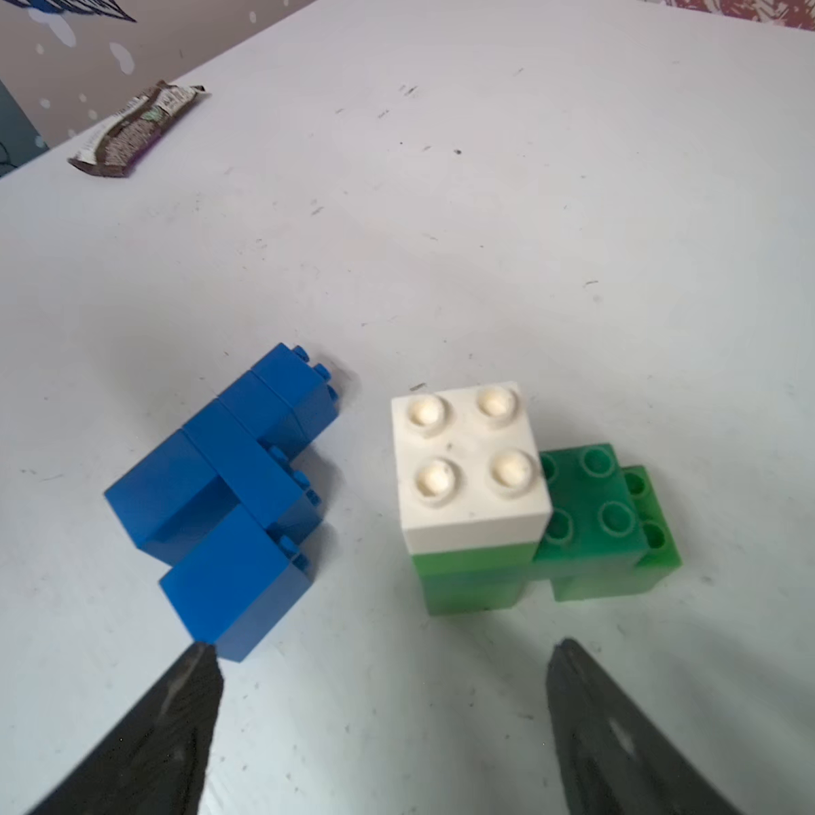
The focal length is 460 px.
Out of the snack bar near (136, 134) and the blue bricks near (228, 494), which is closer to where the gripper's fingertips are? The blue bricks
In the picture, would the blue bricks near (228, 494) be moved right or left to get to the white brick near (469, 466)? Right
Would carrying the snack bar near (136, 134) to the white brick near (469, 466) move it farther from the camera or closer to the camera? Closer
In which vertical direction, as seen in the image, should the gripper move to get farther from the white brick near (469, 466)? Down
